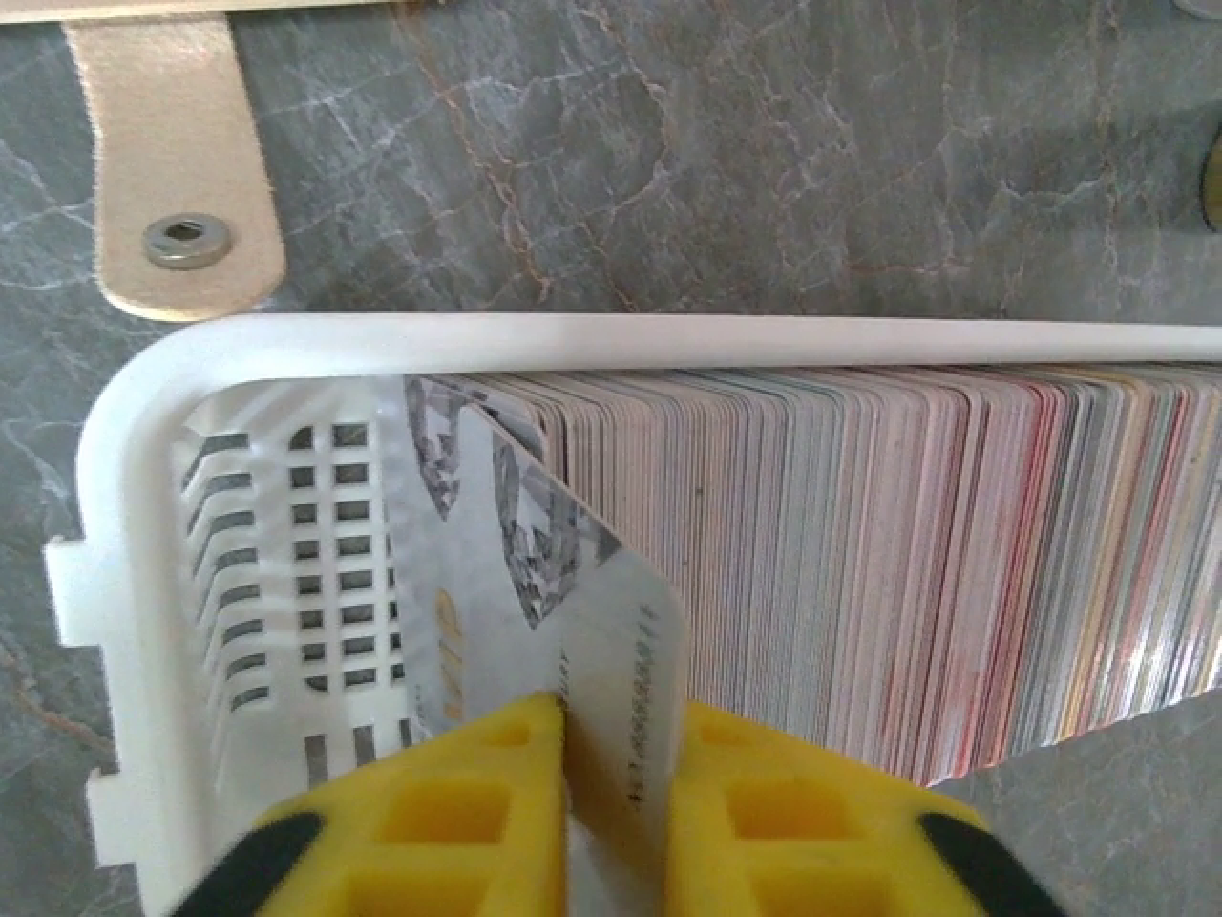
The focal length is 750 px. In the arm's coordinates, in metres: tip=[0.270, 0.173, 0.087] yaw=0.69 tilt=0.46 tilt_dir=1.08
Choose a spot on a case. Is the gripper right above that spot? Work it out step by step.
Case: at (134, 574)
Where the gripper would land: (474, 531)
Offset right in the picture ≈ -0.054 m
Offset up in the picture ≈ 0.020 m (as if seen from straight overhead; perspective puts the point's pixel below the landing spot)
Picture right, in the arm's axes = (cos(yaw), sin(yaw)) = (cos(0.69), sin(0.69)) = (0.771, 0.637)
Picture up, in the arm's axes = (-sin(yaw), cos(yaw)) = (-0.637, 0.771)
Move = offset right · picture right + offset up · picture up = -0.054 · (0.771, 0.637) + 0.020 · (-0.637, 0.771) = (-0.054, -0.019) m
New position = tip + move = (0.270, 0.173) + (-0.054, -0.019) = (0.216, 0.154) m
Distance to move = √((-0.054)² + (-0.019)²) = 0.057 m
Lined up (within 0.02 m)? 0.057 ≥ 0.02, so no
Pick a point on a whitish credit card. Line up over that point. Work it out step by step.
Whitish credit card: at (554, 593)
Where the gripper would land: (474, 531)
Offset right in the picture ≈ -0.008 m (as if seen from straight overhead; perspective puts the point's pixel right of the landing spot)
Offset up in the picture ≈ 0.021 m (as if seen from straight overhead; perspective puts the point's pixel below the landing spot)
Picture right, in the arm's axes = (cos(yaw), sin(yaw)) = (cos(0.69), sin(0.69)) = (0.771, 0.637)
Picture up, in the arm's axes = (-sin(yaw), cos(yaw)) = (-0.637, 0.771)
Move = offset right · picture right + offset up · picture up = -0.008 · (0.771, 0.637) + 0.021 · (-0.637, 0.771) = (-0.020, 0.011) m
New position = tip + move = (0.270, 0.173) + (-0.020, 0.011) = (0.250, 0.184) m
Distance to move = √((-0.020)² + 0.011²) = 0.023 m
Already lined up (within 0.02 m)? 0.023 ≥ 0.02, so no
